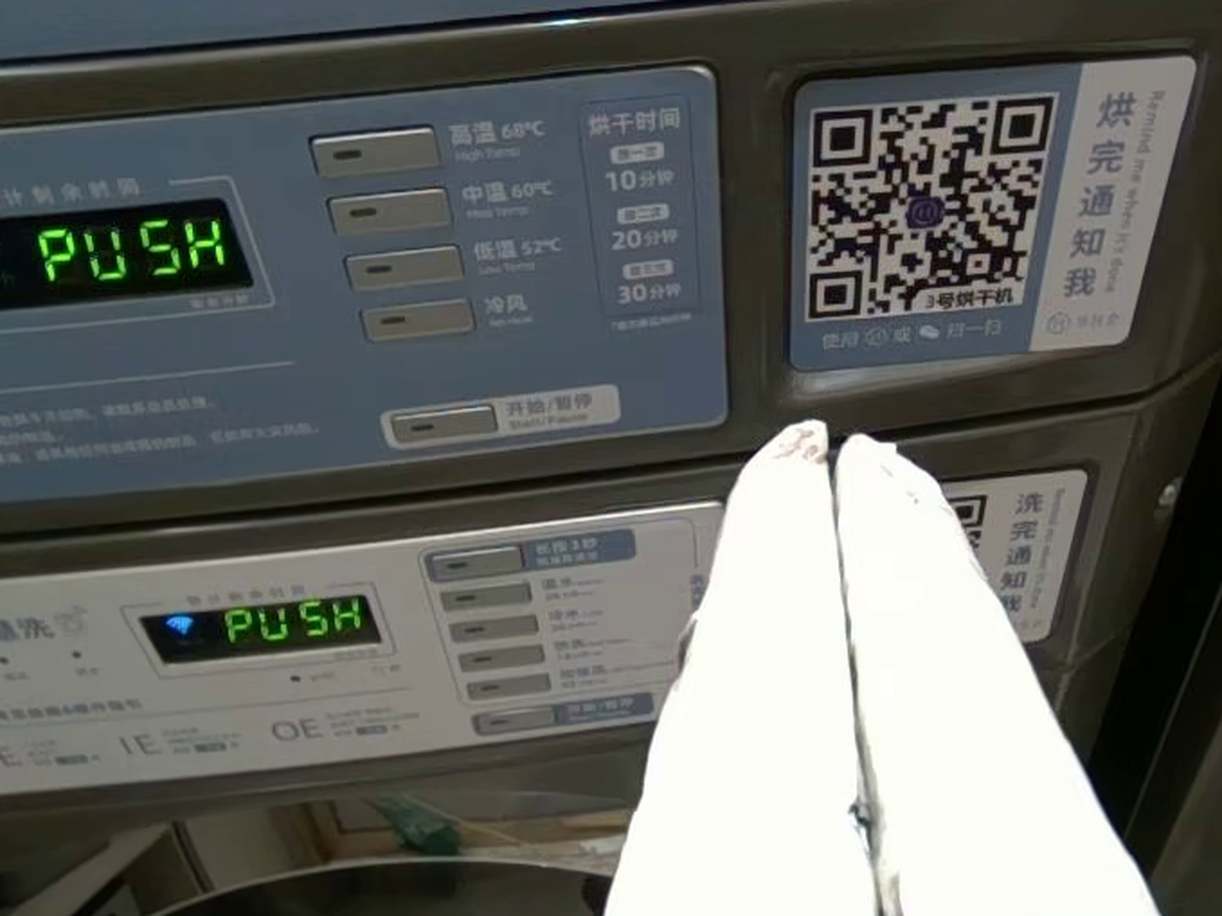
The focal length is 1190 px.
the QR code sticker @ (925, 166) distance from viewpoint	0.305m
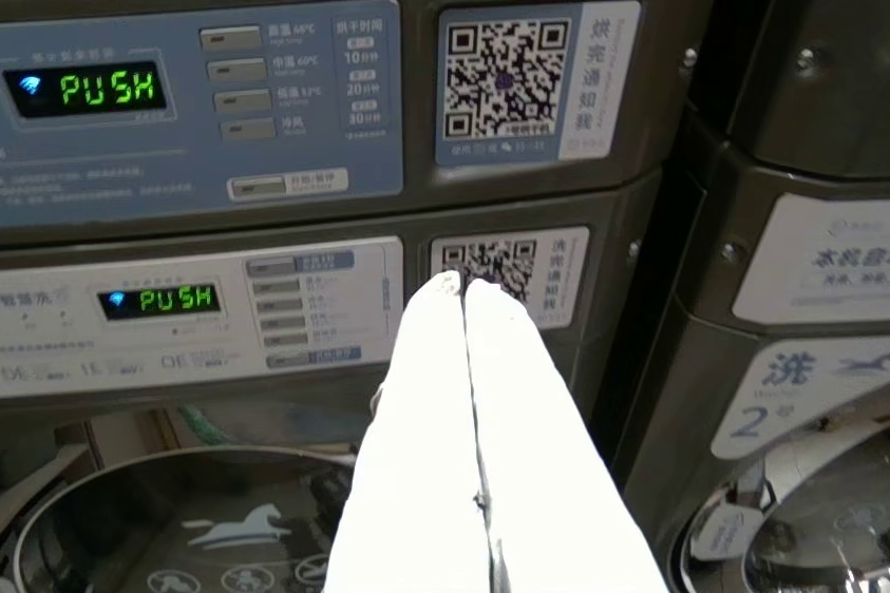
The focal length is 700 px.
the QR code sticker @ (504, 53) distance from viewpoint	0.355m
